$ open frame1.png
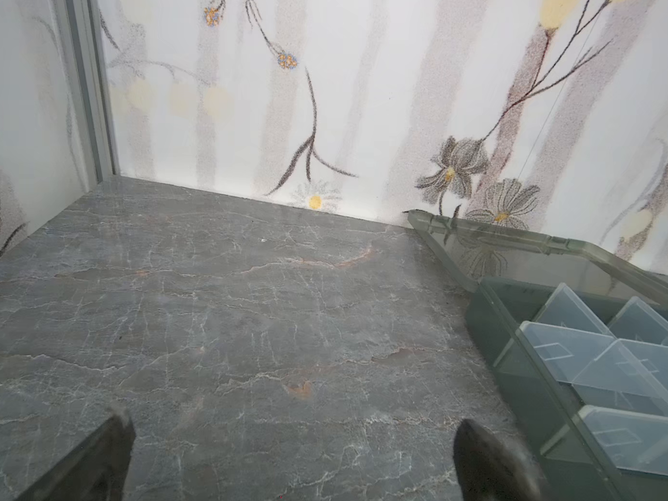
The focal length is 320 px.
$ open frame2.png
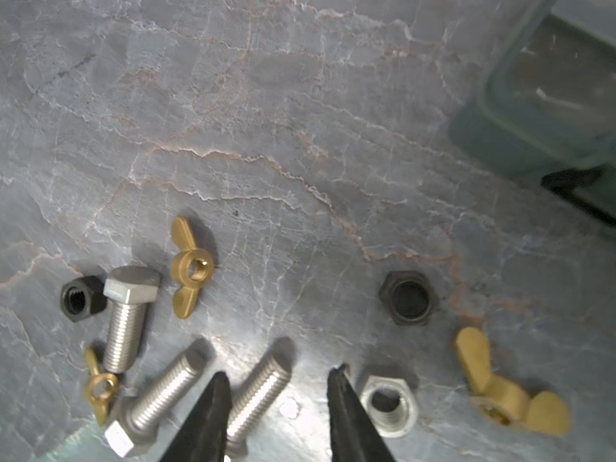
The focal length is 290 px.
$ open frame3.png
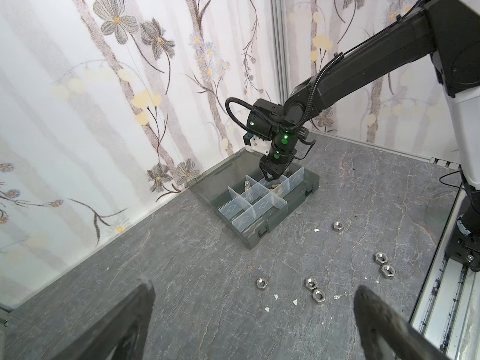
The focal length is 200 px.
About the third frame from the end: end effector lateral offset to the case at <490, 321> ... Right: 17.4 centimetres.
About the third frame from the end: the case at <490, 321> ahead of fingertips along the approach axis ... 15.9 centimetres.
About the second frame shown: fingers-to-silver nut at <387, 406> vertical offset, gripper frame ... Down: 4.2 centimetres.
